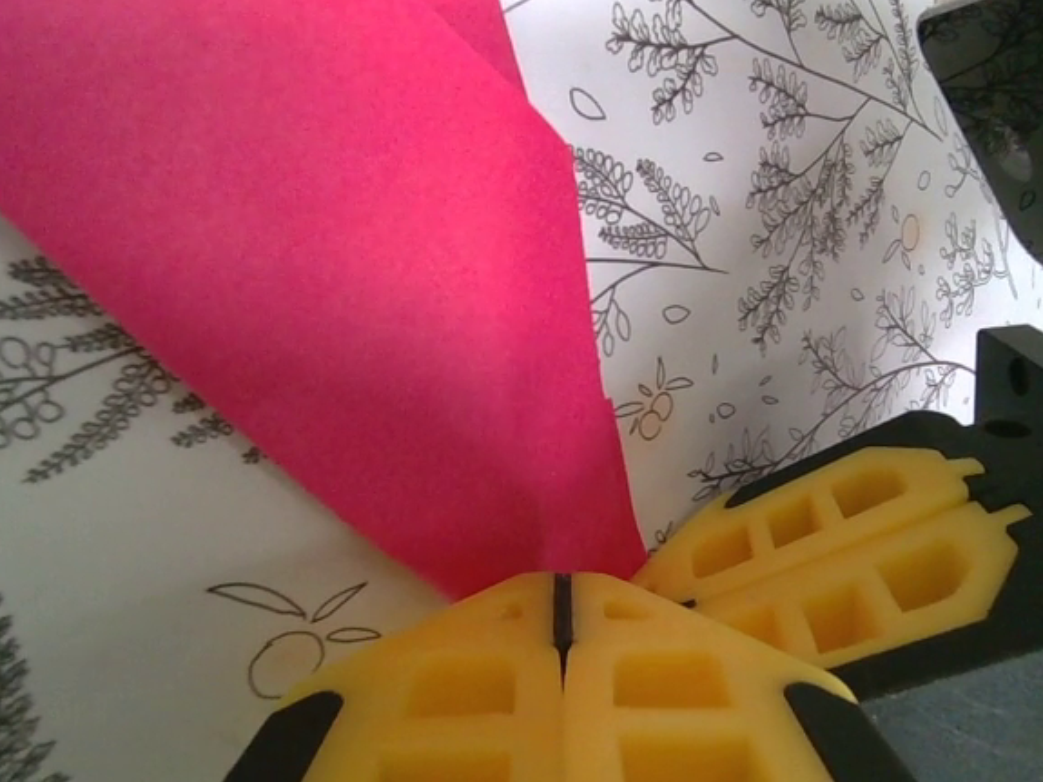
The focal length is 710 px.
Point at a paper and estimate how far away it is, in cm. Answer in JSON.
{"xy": [225, 120], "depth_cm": 6.6}
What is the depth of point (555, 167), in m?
0.10
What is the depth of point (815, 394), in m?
0.15
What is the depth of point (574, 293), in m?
0.10
